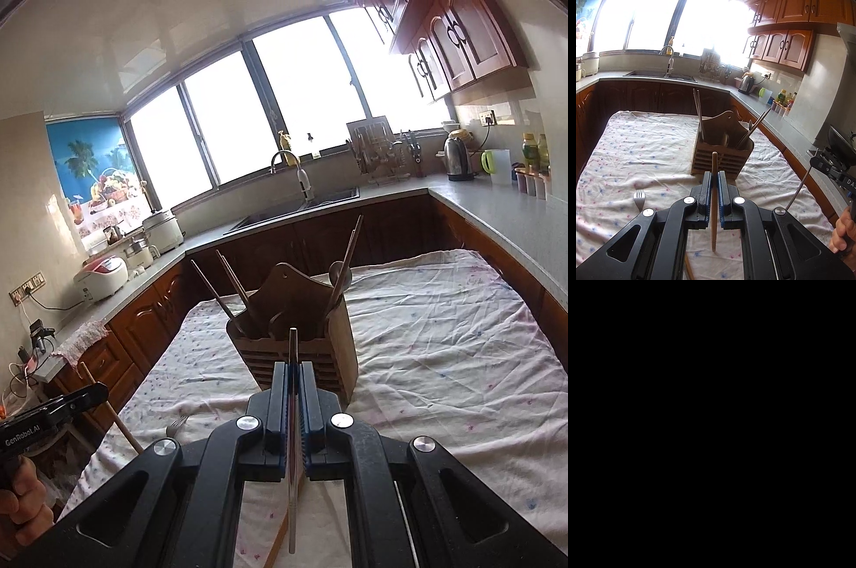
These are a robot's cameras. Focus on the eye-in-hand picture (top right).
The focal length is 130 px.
Q1. What's the distance from my viewpoint to the point at column 700, row 46?
A1. It's about 1.569 m away.

Q2. Is the metal fork at column 639, row 199 or is the point at column 686, row 104 the farther one from the camera?
A2. The point at column 686, row 104.

Q3. Tell me how far it is between the metal fork at column 639, row 199 and the flowered tablecloth at column 644, row 151.
A3. Somewhere around 0.182 m.

Q4. what's the gap in depth from the flowered tablecloth at column 644, row 151 to the grey counter at column 781, row 126
A4. By about 0.455 m.

